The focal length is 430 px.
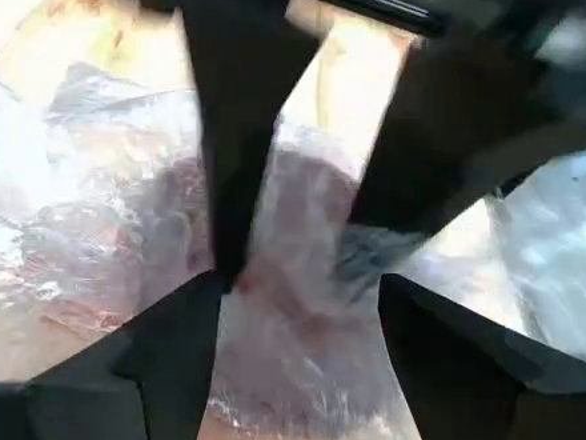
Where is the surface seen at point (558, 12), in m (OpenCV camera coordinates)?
(0.046, -0.036, 0.077)

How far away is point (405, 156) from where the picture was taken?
106 millimetres

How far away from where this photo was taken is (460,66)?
90mm

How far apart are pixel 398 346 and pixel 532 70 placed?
0.199 feet

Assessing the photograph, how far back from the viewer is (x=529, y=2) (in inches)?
3.13

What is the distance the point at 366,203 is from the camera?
0.389 ft

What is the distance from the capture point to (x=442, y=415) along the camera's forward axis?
0.079 m

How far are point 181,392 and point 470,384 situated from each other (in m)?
0.048

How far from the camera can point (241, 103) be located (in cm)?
7.8

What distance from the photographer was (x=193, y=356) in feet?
0.263

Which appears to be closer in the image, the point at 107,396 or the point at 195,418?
the point at 107,396

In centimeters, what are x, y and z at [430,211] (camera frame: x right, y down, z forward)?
(3.3, -0.2, 10.6)

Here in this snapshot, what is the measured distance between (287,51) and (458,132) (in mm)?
45

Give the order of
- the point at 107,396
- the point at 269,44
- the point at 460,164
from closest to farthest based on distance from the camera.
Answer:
the point at 107,396 → the point at 269,44 → the point at 460,164

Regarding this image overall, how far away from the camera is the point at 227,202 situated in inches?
3.92

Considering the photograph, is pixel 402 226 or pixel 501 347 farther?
pixel 402 226

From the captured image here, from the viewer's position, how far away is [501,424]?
0.063 metres

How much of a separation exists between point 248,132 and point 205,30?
0.066 ft

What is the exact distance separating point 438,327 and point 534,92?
1.89 inches

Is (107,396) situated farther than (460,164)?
No

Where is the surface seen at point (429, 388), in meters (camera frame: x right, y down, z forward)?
(0.026, 0.032, 0.083)

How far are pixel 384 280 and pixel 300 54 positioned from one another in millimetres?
58

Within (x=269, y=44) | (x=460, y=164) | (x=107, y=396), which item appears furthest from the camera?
(x=460, y=164)
